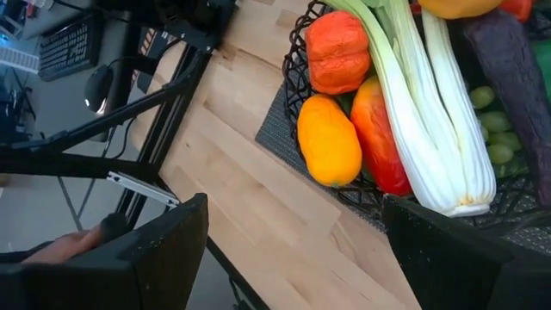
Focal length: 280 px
1. How should I move, left or right, to get my gripper in line with the yellow pepper @ 330,140?
right
2. What is the remaining forward travel for the fingers to reach the yellow pepper @ 330,140 (millimetres)?
approximately 150 mm
